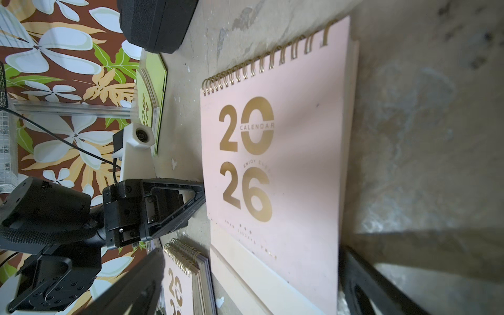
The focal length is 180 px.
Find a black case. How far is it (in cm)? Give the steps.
Position in the image: (155, 22)
Edge pixels: (120, 26), (188, 26)
Apparent size = 188 - 120 = 68 px
Real size: about 8.2 cm
Distance from the camera = focal length * real size / apparent size = 180 * 8.2 / 68 = 21.7 cm
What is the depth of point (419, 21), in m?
0.067
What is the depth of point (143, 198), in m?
0.211
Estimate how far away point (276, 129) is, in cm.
10.6
